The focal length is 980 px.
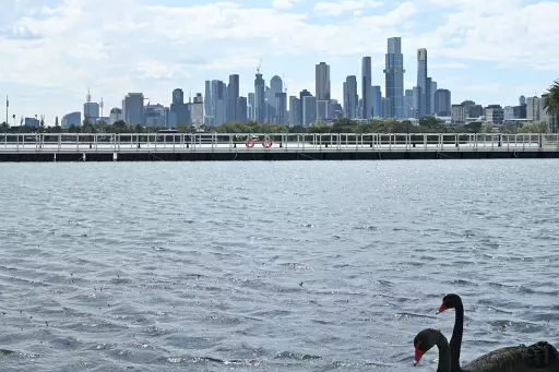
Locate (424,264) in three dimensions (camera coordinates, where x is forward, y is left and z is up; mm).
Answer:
(20271, -3013, -1639)

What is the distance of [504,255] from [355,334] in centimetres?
932

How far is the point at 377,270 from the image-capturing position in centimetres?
1956

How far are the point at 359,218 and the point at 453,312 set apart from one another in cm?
1679

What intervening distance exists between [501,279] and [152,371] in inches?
346

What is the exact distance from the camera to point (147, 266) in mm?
20226

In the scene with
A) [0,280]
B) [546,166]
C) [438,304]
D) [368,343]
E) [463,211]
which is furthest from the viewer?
[546,166]

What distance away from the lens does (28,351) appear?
12392 mm

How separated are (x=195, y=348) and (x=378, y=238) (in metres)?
13.6

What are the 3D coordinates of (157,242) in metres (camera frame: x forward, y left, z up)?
(24.81, 3.09, -1.44)

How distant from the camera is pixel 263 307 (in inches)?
604

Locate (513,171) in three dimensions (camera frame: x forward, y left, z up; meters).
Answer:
(66.89, -16.10, 0.97)

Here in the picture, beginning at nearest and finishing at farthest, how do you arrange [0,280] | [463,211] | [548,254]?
[0,280]
[548,254]
[463,211]

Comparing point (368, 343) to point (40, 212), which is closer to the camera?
point (368, 343)

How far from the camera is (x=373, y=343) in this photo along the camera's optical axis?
12757 millimetres

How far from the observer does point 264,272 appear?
1929 centimetres

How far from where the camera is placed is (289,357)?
11956 mm

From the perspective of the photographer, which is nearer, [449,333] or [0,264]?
[449,333]

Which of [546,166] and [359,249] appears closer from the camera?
[359,249]

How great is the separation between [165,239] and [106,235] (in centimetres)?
211

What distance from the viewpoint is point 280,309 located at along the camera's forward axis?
596 inches

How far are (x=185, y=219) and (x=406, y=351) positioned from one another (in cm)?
1960

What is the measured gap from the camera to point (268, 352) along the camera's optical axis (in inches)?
481
